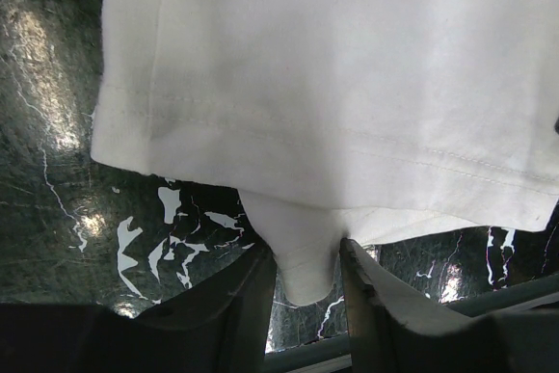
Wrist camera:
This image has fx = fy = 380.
distance gripper fingertips→the white cloth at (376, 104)? -> About 6.2 centimeters.
